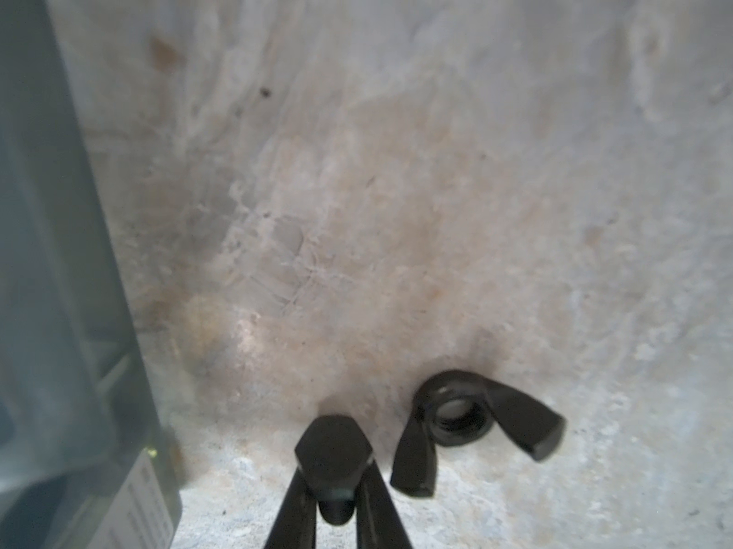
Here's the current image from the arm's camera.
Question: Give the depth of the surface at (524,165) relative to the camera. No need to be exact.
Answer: Close to 7 centimetres.

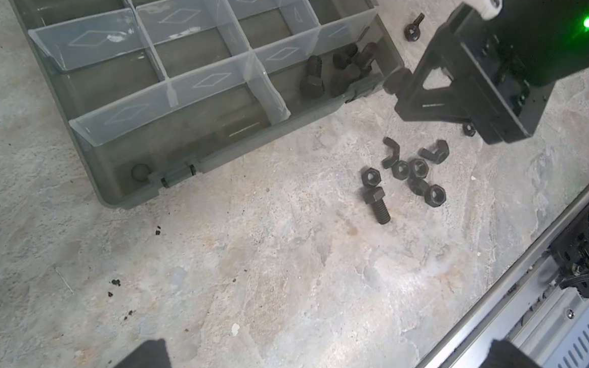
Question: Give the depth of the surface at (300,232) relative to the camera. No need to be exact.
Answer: Close to 33 centimetres.

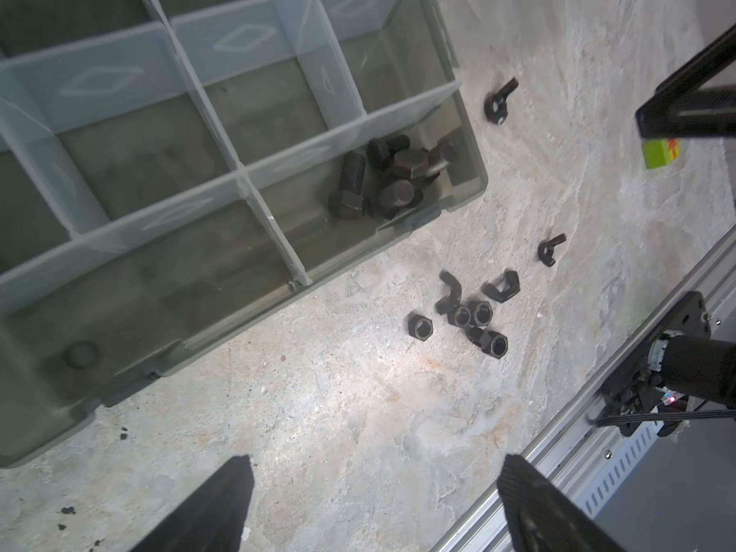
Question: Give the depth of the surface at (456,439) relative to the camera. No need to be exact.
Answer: Close to 27 centimetres.

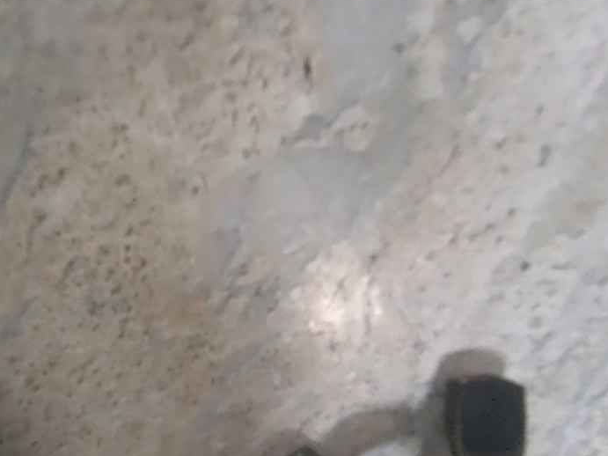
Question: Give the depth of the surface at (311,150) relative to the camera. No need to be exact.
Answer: Close to 7 centimetres.

